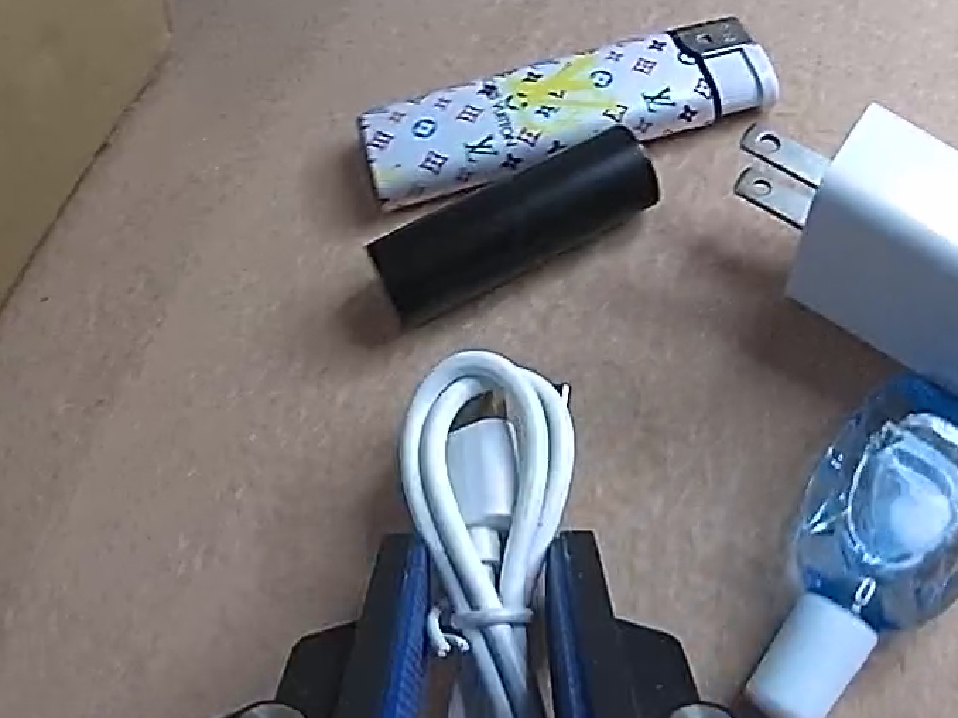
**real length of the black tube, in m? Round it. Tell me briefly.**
Maybe 0.05m.

